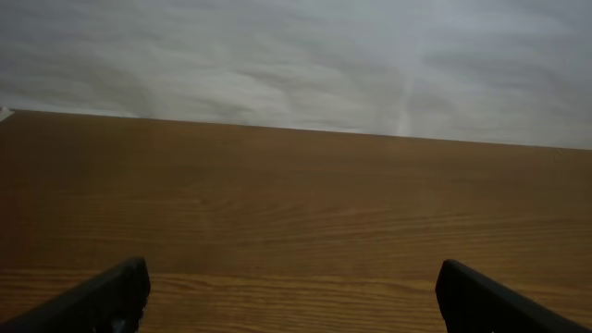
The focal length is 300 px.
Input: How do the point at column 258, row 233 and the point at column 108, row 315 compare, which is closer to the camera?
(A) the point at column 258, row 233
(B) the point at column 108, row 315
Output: B
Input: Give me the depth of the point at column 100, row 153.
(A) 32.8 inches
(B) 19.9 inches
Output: B
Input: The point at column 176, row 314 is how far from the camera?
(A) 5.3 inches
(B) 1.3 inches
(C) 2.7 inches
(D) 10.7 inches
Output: D
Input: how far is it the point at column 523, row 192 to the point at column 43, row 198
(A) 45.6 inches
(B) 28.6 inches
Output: B
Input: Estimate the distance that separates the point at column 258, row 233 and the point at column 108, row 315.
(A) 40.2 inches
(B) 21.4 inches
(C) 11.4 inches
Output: C
